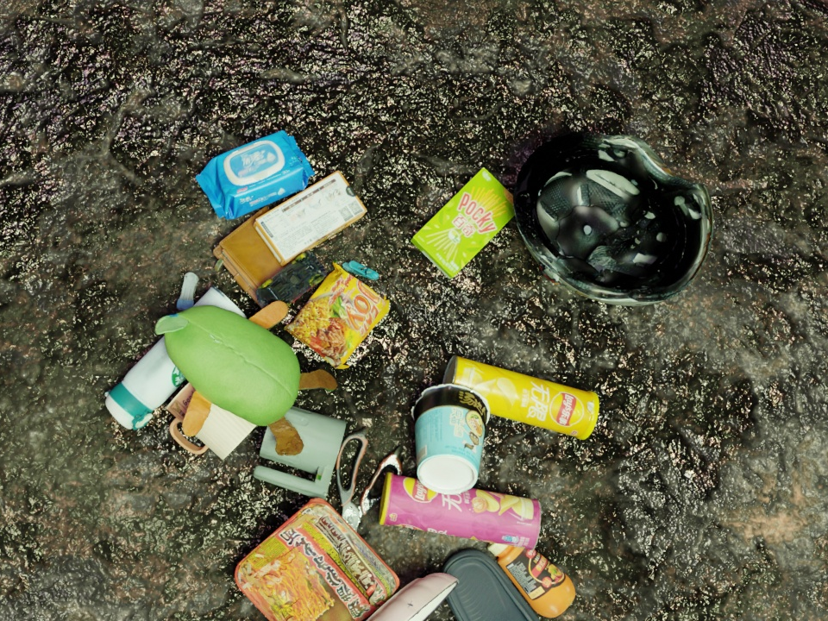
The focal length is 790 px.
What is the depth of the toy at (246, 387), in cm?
104.4
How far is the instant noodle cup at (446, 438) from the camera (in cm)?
107.2
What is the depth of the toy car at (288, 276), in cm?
111.5
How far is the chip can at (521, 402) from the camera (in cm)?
113.3
